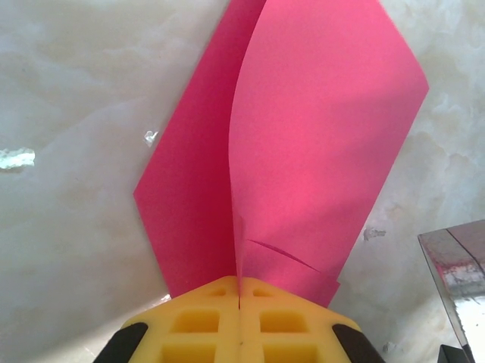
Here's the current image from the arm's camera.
| axial distance tip to the paper at [304, 109] | 42 mm |
| the paper at [304, 109] L/R of the jaws | Right |
| in-hand camera vertical offset from the gripper's centerline to the paper at [304, 109] | Up: 49 mm |
